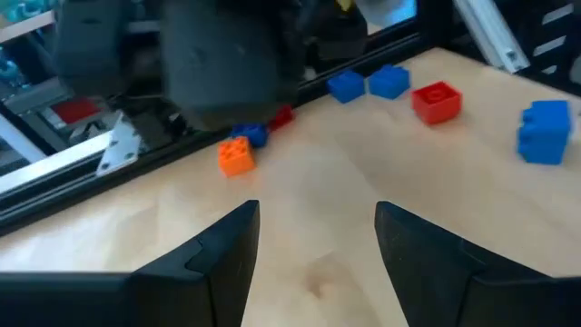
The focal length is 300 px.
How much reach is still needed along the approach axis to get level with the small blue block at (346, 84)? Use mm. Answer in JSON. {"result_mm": 243}
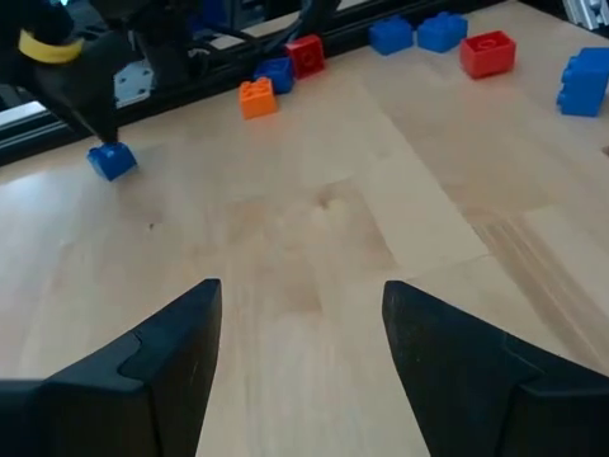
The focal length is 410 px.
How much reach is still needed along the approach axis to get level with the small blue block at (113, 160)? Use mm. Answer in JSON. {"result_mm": 273}
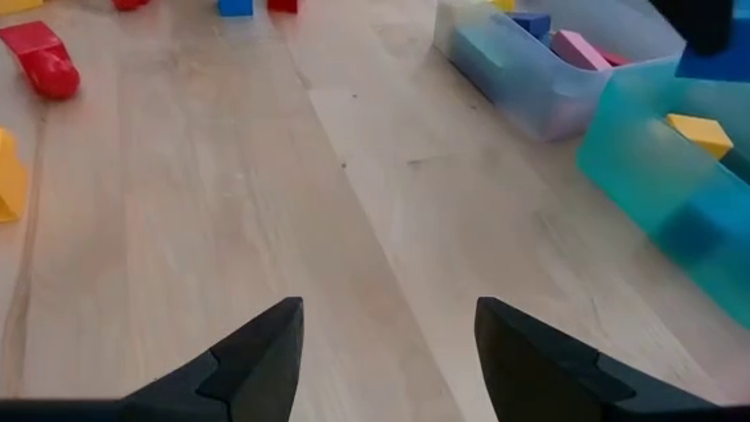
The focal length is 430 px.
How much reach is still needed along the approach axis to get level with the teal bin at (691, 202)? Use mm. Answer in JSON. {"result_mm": 151}
